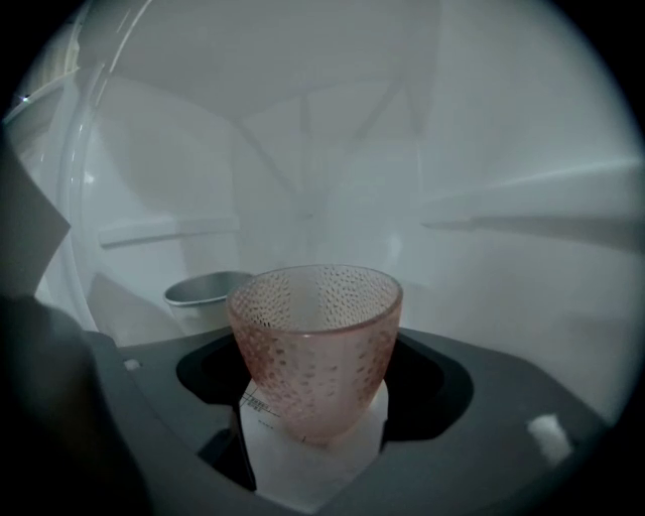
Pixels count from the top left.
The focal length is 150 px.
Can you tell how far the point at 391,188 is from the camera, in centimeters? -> 12.5
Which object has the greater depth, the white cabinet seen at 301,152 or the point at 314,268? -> white cabinet seen at 301,152
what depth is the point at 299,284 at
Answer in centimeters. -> 9.5
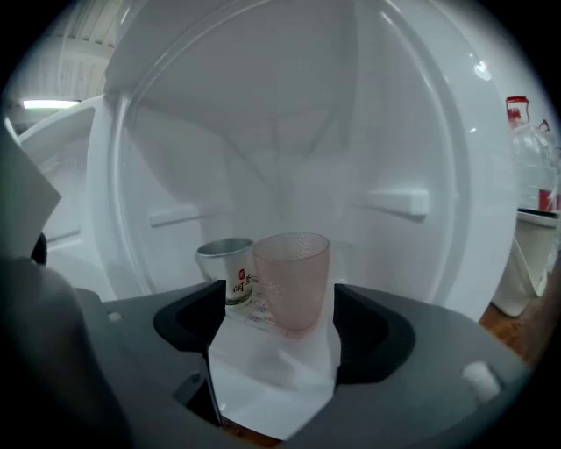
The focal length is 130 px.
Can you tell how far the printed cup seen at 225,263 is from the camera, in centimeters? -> 15.0
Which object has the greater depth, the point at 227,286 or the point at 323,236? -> point at 323,236
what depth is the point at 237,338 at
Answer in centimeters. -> 11.9
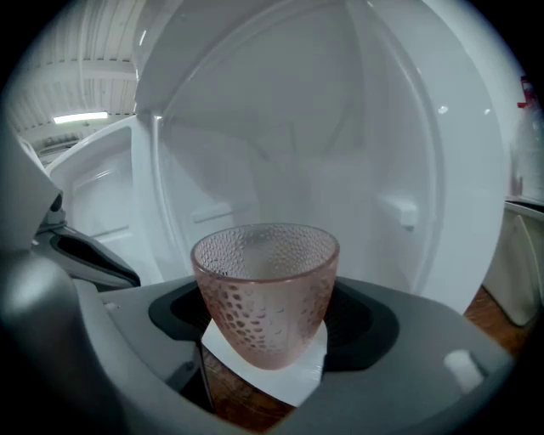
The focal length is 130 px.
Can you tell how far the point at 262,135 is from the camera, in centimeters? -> 23.7
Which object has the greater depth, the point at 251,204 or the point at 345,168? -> point at 251,204
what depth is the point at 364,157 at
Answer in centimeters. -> 15.9
